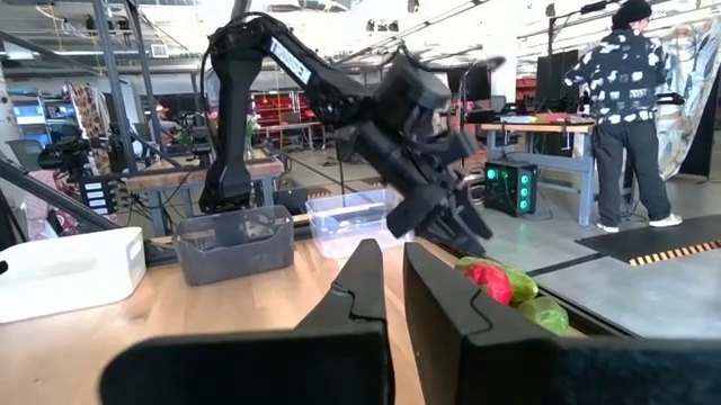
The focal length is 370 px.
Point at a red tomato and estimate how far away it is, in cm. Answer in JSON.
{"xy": [489, 276], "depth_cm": 43.3}
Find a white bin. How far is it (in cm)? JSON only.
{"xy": [49, 288], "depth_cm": 52.0}
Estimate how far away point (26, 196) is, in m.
0.645
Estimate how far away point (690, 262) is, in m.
2.493
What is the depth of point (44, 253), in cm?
62.1
